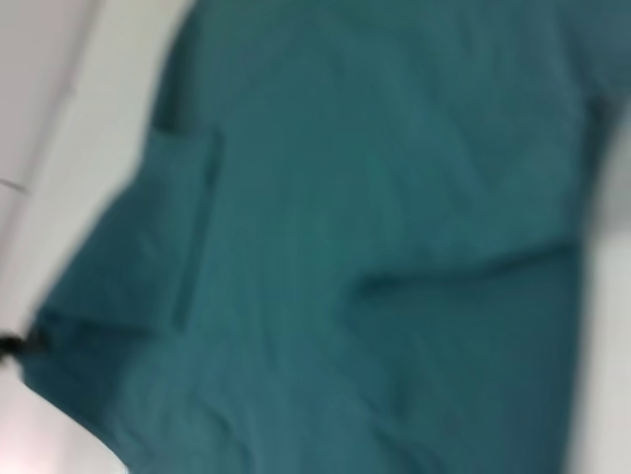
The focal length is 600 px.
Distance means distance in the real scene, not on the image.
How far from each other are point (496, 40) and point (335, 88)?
12.5 centimetres

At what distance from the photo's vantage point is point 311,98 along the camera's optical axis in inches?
17.78

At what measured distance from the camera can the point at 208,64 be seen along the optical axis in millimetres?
590

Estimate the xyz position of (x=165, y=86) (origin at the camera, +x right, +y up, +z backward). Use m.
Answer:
(-0.168, 0.164, -0.644)

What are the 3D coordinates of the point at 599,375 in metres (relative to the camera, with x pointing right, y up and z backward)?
(0.120, -0.059, -0.259)

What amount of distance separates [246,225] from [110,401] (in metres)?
0.196

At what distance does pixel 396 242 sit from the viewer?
0.348 m

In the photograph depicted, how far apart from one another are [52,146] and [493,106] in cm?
67.9

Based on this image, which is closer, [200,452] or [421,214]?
[421,214]

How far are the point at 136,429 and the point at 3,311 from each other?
37.7 cm

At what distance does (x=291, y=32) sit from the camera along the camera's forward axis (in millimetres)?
505

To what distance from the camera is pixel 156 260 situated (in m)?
0.526

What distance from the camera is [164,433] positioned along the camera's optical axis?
1.473 ft

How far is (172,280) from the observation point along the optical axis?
1.653 feet

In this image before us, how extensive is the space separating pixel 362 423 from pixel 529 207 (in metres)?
0.146

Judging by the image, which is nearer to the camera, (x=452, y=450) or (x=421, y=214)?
(x=452, y=450)

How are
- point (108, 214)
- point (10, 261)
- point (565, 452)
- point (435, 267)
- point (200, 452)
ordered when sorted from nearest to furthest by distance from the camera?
point (565, 452) < point (435, 267) < point (200, 452) < point (108, 214) < point (10, 261)

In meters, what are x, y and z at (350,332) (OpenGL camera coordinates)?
(0.017, -0.055, -0.353)

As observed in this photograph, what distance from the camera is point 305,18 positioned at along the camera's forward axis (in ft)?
1.636

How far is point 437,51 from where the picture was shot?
37.9 centimetres

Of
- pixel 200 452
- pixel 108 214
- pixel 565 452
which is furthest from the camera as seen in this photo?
pixel 108 214

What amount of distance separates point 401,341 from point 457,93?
5.89 inches

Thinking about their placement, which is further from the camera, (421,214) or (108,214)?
(108,214)
